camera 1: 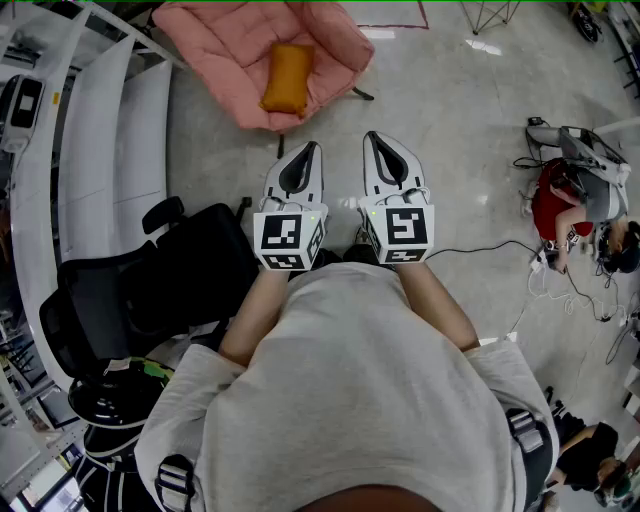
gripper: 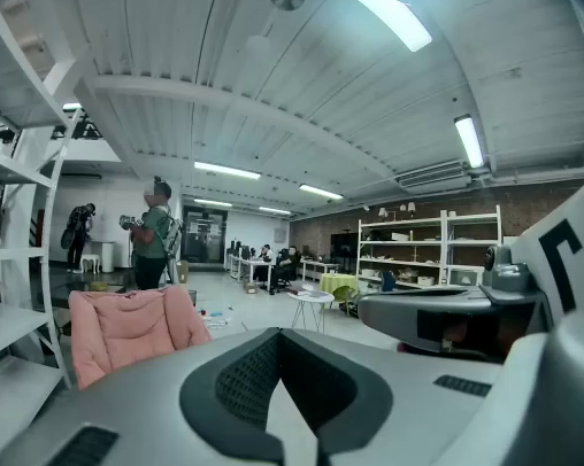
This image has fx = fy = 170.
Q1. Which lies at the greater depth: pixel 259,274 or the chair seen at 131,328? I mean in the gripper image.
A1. pixel 259,274

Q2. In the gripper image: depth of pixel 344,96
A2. 1.70 m

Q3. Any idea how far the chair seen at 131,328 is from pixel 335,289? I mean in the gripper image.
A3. 2.62 m

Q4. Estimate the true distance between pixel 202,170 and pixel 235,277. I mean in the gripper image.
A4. 3.26 m

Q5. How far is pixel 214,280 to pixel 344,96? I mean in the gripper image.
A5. 5.02 m

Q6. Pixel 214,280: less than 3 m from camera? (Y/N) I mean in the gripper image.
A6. N

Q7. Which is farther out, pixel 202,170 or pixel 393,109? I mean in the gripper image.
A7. pixel 202,170

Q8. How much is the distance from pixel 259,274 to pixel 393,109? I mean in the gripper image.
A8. 4.42 m

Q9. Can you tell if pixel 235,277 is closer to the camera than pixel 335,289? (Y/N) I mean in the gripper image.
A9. N

